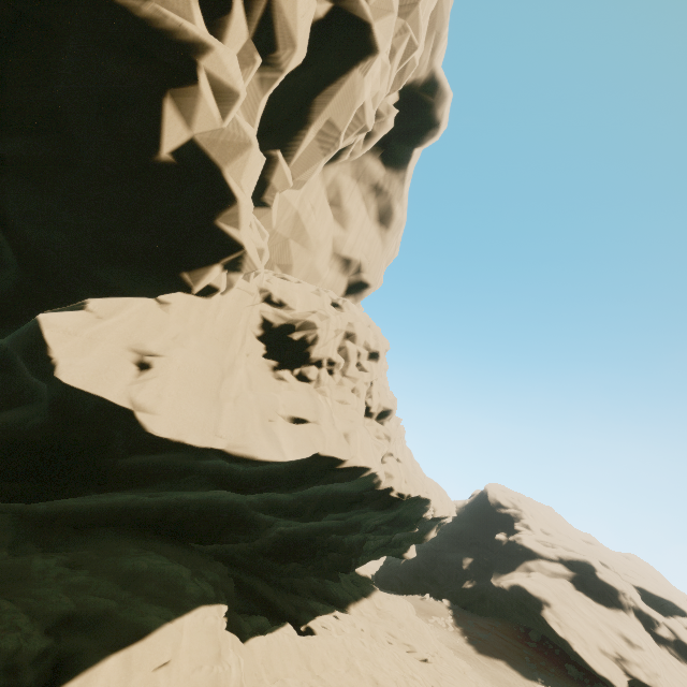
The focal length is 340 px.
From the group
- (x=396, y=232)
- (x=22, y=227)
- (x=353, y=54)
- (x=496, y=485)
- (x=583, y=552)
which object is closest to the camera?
(x=22, y=227)

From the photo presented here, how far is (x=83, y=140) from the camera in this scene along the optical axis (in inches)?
334

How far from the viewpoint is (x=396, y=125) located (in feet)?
76.9

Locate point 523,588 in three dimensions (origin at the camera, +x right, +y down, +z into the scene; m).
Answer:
(22.83, 31.15, 43.62)

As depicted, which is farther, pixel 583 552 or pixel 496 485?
pixel 496 485

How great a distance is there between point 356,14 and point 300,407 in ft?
44.9

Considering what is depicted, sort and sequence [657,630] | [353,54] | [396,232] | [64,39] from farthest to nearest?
[657,630] → [396,232] → [353,54] → [64,39]

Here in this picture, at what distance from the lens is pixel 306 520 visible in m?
14.1

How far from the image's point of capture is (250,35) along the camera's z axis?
32.5ft

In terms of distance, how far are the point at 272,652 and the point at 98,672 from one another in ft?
23.0

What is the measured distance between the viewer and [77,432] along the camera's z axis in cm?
594

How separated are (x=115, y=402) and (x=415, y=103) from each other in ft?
84.0

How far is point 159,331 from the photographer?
28.4 ft

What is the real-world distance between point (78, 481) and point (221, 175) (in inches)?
328

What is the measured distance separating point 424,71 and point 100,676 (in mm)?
30043

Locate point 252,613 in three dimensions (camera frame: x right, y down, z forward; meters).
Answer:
(-4.63, 13.77, 17.52)

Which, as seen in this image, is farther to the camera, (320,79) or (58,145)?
(320,79)

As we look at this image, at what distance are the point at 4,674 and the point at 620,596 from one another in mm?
60159

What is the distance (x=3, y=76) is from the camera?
747cm

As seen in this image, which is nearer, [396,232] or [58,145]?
[58,145]

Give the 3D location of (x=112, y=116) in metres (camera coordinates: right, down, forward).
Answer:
(-5.62, -5.51, 8.34)

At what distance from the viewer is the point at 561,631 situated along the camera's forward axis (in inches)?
1470

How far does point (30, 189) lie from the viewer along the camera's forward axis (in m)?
8.70
